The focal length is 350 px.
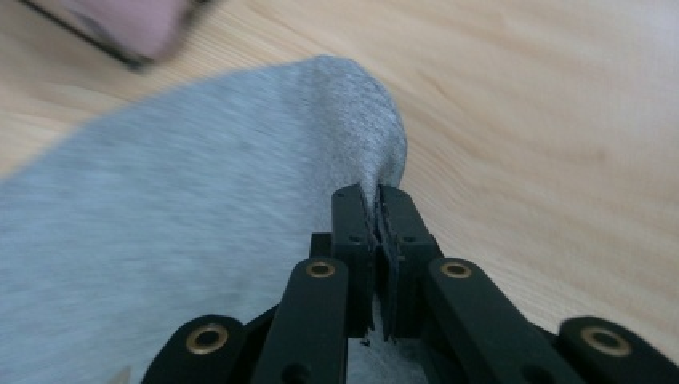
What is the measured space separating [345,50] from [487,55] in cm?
7.8

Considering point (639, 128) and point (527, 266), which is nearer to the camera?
point (527, 266)

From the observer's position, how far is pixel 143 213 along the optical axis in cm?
15.9

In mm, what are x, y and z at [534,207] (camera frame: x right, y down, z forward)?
(88, 7, 155)

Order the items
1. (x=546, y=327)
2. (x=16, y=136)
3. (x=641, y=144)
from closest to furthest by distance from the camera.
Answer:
(x=546, y=327)
(x=641, y=144)
(x=16, y=136)

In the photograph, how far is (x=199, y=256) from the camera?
14.3 cm

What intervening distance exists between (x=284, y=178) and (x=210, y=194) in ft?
0.115

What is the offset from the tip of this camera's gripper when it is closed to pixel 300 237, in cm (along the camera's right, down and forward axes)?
(-2.5, 1.2, 3.0)

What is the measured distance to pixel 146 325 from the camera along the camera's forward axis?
0.127 meters

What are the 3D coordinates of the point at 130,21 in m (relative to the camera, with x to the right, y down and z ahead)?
(-0.108, -0.088, 0.179)

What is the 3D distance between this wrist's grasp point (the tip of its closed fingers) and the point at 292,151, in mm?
64

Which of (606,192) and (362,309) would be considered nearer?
(362,309)

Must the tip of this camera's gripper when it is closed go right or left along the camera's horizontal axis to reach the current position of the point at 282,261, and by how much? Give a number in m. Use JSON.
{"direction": "left", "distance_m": 0.031}

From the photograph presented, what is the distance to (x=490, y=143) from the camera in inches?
6.62

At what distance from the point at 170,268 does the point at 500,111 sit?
16.9 cm

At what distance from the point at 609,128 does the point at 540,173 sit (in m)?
0.044

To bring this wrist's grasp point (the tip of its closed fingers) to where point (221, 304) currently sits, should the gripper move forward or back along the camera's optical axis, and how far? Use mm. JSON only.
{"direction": "forward", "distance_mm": 18}

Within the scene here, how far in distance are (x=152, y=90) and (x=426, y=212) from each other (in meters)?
0.161

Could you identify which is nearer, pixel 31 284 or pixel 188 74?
pixel 31 284

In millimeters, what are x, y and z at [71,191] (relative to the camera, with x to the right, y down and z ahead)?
(-128, 0, 165)

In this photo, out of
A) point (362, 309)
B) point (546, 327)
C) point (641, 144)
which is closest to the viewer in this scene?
point (362, 309)

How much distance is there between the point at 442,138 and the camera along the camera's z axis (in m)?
0.170

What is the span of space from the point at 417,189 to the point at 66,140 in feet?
0.594

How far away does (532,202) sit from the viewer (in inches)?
6.15

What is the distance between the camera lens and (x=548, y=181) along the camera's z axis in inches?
6.28

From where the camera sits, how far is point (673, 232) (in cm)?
14.7

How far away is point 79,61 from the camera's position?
20.3 centimetres
